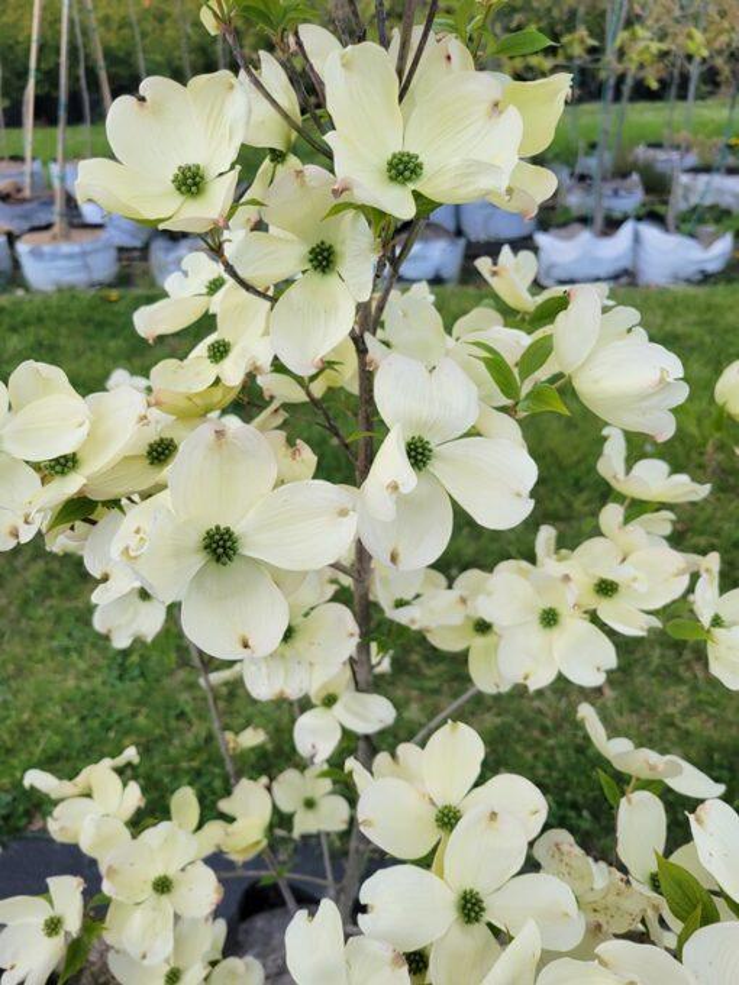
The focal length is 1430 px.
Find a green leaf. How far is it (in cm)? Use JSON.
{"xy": [684, 893], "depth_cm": 56.3}
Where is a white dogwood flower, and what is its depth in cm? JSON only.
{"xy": [235, 538], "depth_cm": 57.8}
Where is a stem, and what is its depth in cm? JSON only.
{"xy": [232, 764], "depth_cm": 94.4}
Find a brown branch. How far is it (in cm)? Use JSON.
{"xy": [268, 93], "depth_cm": 61.8}
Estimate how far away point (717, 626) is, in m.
0.694
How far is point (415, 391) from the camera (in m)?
0.580
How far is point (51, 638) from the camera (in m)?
1.402
